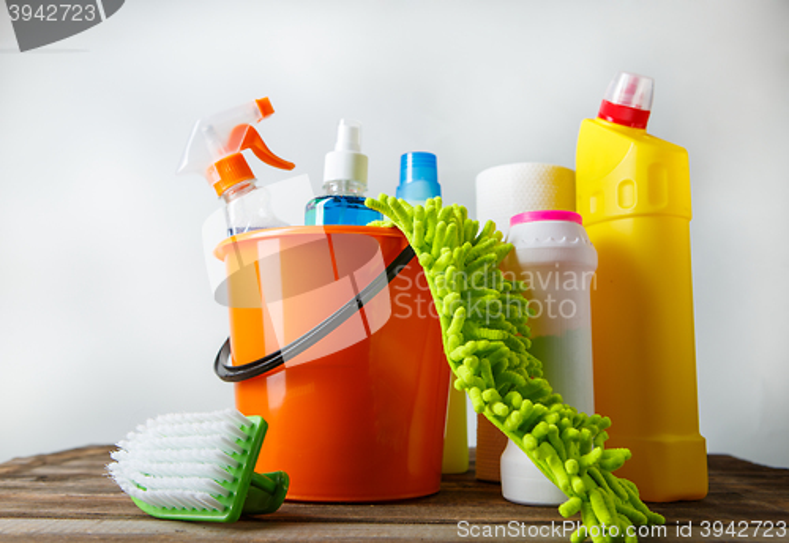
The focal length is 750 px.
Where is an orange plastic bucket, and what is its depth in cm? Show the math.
Position in the image: (349, 368)
Edges: (289, 229), (387, 498)
Apparent size = sqrt((387 - 289)**2 + (498 - 229)**2) = 286 px
Real size ~ 19.1 cm
Depth = focal length * real size / apparent size = 750 * 19.1 / 286 = 50.1 cm
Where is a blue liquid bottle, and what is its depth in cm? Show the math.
Position in the image: (343, 182)
Edges: (336, 223), (352, 120)
Apparent size = sqrt((352 - 336)**2 + (223 - 120)**2) = 104 px
Real size ~ 7.7 cm
Depth = focal length * real size / apparent size = 750 * 7.7 / 104 = 55.5 cm
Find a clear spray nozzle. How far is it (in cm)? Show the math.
Position in the image: (229, 146)
Edges: (177, 172), (273, 112)
Apparent size = sqrt((273 - 177)**2 + (172 - 112)**2) = 113 px
Real size ~ 8.7 cm
Depth = focal length * real size / apparent size = 750 * 8.7 / 113 = 57.7 cm
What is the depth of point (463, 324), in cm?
43.9
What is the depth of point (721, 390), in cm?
78.4
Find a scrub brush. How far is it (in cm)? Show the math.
Position in the image: (198, 468)
Edges: (109, 464), (286, 474)
Apparent size = sqrt((286 - 109)**2 + (474 - 464)**2) = 177 px
Real size ~ 10.7 cm
Depth = focal length * real size / apparent size = 750 * 10.7 / 177 = 45.3 cm
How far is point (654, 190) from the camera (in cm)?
53.1
